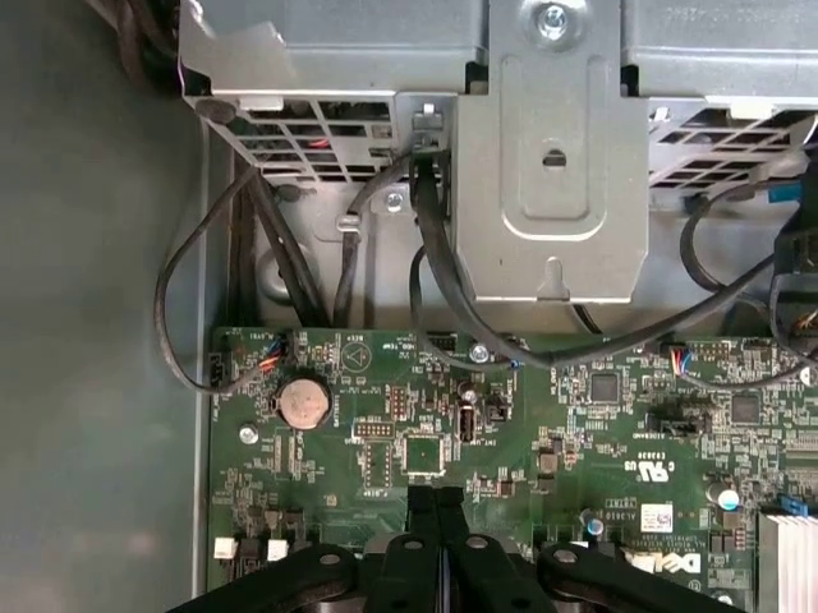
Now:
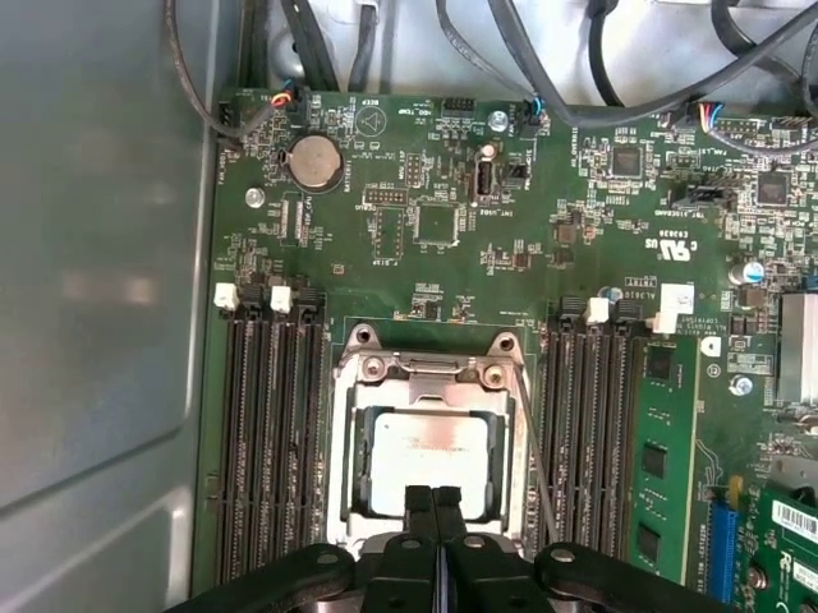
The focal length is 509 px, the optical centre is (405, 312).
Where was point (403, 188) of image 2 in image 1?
[389, 421]
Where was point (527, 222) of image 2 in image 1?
[510, 450]
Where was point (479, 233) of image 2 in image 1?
[464, 462]
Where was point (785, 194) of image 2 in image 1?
[758, 413]
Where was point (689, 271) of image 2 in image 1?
[667, 491]
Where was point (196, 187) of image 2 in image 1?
[191, 436]
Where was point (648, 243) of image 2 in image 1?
[627, 465]
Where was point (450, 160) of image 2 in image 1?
[434, 392]
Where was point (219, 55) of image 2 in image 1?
[208, 300]
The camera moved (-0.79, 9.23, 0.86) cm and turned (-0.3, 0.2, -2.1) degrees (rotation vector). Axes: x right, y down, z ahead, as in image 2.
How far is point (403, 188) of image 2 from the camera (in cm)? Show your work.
Same point in image 1: (389, 421)
Lens distortion: small
With the camera's turn undone = (389, 421) rotated by (0.3, -0.2, 2.1) degrees = (383, 418)
Disparity in y = 418 - 188 = 230 px
Pixels from centre = 418 - 312 = 106 px
Depth = (focal length * move down - pixels from centre * move ahead) / disparity = (509 * 9.23 - 106 * 0.86) / 230 = (4698.07 - 91.16) / 230 = 4606.91 / 230 = 20.0 cm
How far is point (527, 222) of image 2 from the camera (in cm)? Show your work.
Same point in image 1: (510, 450)
Lens distortion: small
With the camera's turn undone = (510, 450) rotated by (0.3, -0.2, 2.1) degrees = (503, 451)
Disparity in y = 451 - 222 = 229 px
Pixels from centre = 451 - 312 = 139 px
Depth = (focal length * move down - pixels from centre * move ahead) / disparity = (509 * 9.23 - 139 * 0.86) / 229 = (4698.07 - 119.54) / 229 = 4578.53 / 229 = 20.0 cm
